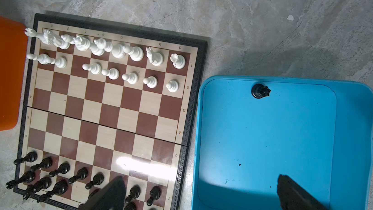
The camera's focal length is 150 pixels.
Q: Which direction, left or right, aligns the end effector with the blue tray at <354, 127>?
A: right
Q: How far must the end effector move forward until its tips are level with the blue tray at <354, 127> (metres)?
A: 0.080
